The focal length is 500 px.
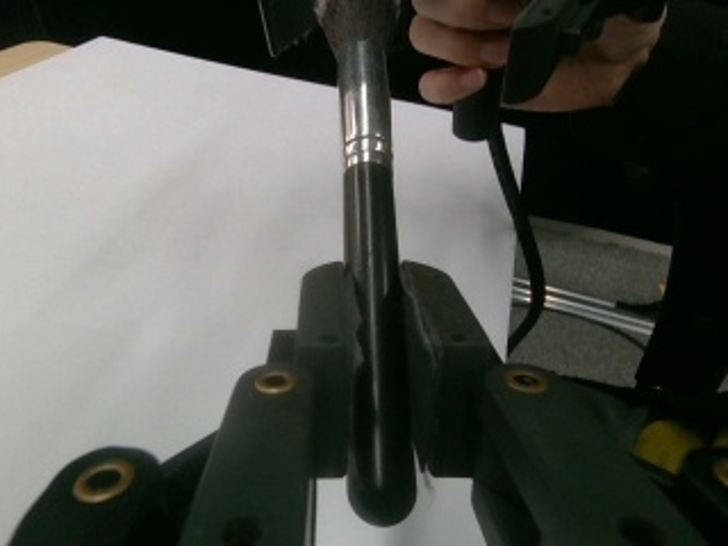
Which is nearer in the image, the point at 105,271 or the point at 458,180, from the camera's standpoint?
the point at 105,271

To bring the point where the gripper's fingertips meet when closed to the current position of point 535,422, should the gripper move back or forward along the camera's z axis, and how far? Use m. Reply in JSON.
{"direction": "back", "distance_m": 0.051}

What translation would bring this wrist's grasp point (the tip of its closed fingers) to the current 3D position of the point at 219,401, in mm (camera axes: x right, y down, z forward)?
(-69, 54, 116)

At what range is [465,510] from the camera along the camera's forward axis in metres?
0.211

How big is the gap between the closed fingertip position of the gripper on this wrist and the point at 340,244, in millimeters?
223

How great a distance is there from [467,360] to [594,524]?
1.19 inches

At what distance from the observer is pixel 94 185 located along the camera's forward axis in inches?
13.39

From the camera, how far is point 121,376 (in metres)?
0.230

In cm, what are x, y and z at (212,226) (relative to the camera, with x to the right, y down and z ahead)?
(-10.3, -3.2, 32.7)

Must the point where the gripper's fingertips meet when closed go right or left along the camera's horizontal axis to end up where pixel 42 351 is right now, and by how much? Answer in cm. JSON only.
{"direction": "left", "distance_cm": 16.1}

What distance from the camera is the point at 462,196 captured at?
401 mm

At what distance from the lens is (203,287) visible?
0.283 metres

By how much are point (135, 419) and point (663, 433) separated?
1.077 ft

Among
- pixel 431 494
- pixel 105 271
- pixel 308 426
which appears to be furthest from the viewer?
pixel 105 271

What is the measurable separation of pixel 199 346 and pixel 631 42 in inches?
10.24

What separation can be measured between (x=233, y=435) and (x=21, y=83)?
0.534 meters

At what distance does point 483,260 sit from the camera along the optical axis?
343 mm

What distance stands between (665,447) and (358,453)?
32.1 centimetres

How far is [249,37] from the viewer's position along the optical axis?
1019mm

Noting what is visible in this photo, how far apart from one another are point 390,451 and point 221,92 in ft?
1.564

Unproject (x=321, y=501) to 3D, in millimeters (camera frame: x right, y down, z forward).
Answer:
(-18, 95, 203)

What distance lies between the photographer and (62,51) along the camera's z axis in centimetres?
54.8

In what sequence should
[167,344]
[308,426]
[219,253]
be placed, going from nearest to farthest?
[308,426], [167,344], [219,253]

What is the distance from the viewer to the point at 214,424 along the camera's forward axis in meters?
0.221

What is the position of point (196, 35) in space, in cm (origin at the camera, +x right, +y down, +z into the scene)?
(-36.8, -52.3, 105.3)

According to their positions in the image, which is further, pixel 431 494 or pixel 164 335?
pixel 164 335

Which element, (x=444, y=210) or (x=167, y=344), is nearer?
(x=167, y=344)
